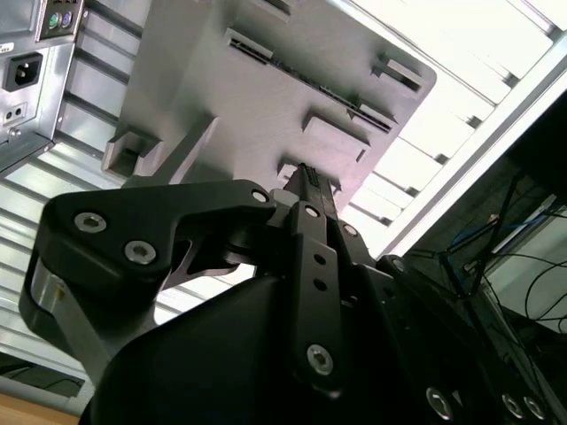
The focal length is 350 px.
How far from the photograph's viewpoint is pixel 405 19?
0.843 ft

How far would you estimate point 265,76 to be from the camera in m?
0.277

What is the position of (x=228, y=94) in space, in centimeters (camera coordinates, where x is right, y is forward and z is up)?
(-4.4, 28.6, 9.5)

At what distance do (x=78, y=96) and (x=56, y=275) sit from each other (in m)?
0.281

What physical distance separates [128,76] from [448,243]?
1.321 meters

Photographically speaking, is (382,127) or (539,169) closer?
(382,127)

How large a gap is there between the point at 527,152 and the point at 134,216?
4.425ft

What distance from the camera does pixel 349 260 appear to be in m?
0.108

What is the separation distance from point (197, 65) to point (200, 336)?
257mm

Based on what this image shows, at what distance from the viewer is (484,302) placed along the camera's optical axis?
1157mm

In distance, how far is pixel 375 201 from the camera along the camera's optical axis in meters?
0.342

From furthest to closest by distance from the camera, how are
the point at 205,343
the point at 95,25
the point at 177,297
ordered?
the point at 177,297 > the point at 95,25 > the point at 205,343

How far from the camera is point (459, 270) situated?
1.365 meters

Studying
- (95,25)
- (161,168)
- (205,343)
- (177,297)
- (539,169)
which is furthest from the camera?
(539,169)

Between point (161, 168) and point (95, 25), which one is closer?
point (161, 168)

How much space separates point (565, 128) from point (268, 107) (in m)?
1.181

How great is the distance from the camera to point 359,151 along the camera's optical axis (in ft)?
0.973

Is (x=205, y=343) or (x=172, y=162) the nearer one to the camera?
(x=205, y=343)

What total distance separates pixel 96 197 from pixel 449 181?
31.7cm

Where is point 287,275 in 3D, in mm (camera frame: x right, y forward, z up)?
(1, 92, -17)

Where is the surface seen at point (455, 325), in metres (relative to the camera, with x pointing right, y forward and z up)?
(0.048, 0.096, -0.032)

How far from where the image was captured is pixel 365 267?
0.102 m

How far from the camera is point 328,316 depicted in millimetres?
77
